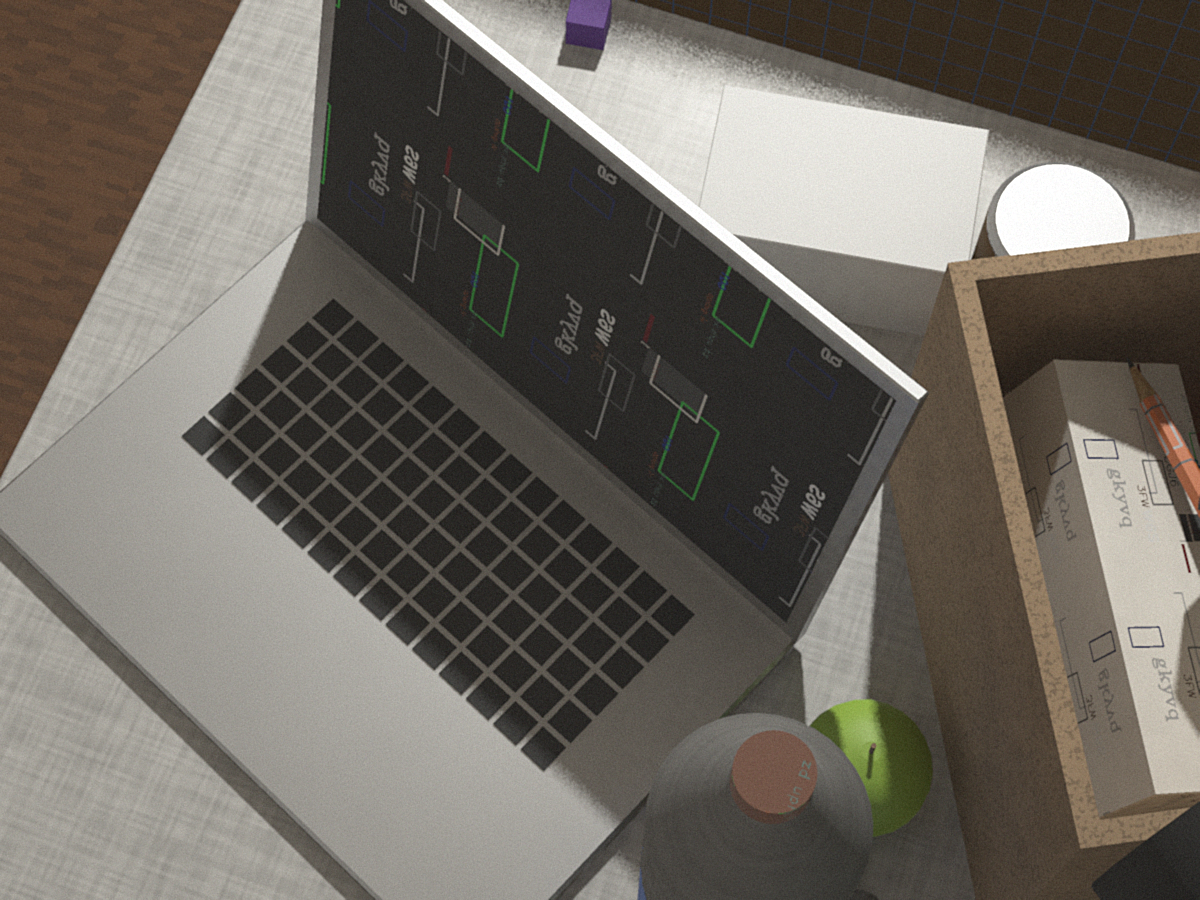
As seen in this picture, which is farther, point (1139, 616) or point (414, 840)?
point (414, 840)

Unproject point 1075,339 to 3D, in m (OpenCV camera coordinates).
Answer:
(0.223, -0.052, 1.013)

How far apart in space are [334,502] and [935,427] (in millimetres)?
317

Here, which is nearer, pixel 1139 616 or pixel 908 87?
pixel 1139 616

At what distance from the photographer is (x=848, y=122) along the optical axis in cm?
114.0

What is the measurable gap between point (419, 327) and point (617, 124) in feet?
0.565

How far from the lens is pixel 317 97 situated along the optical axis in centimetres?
110.4

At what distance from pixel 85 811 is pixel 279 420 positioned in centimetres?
22.3

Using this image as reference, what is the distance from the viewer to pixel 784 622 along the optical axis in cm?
108.9

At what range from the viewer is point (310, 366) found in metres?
1.152

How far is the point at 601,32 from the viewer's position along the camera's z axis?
1.228 m

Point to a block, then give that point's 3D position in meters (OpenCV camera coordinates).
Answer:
(588, 23), at (-0.007, -0.242, 1.225)

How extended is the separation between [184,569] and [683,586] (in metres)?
0.256

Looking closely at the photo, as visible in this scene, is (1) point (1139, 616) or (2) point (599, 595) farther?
(2) point (599, 595)

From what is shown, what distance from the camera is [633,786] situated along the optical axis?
106.3cm

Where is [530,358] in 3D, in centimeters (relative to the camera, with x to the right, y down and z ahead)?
(-3.6, -4.7, 110.9)

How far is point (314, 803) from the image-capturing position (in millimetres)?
1060

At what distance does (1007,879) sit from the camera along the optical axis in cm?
97.8
